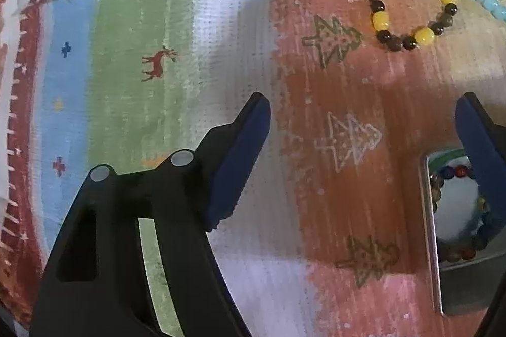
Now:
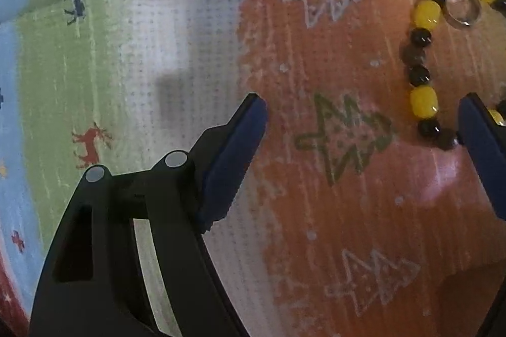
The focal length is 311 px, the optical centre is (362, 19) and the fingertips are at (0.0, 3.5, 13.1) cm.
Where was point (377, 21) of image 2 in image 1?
out of view
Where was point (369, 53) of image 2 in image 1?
out of view
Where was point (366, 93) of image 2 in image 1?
[345, 16]
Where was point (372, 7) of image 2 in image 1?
out of view
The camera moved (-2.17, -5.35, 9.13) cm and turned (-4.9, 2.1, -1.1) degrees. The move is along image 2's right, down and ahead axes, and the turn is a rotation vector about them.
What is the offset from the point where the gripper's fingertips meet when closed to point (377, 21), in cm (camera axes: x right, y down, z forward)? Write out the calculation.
Same point in image 1: out of view, so can't triangulate
Estimated depth ~ 14.2 cm
Right of the camera = (x - centre x) * depth / focal length = (377 - 362) * 14.2 / 311 = 0.7 cm
Down from the camera = (y - centre y) * depth / focal length = (21 - 19) * 14.2 / 311 = 0.1 cm
From the fingertips = (right, down, depth) - fingertips = (0.7, 0.1, 14.2) - (0.0, 3.5, 13.1) = (0.7, -3.4, 1.1) cm
Would the fingertips close on that exact spot? no
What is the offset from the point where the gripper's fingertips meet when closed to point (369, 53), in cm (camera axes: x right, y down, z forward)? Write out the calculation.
Same point in image 1: out of view, so can't triangulate
Estimated depth ~ 13.7 cm
Right of the camera = (x - centre x) * depth / focal length = (369 - 362) * 13.7 / 311 = 0.3 cm
Down from the camera = (y - centre y) * depth / focal length = (53 - 19) * 13.7 / 311 = 1.5 cm
From the fingertips = (right, down, depth) - fingertips = (0.3, 1.5, 13.7) - (0.0, 3.5, 13.1) = (0.3, -2.0, 0.6) cm
Would the fingertips close on that exact spot? maybe
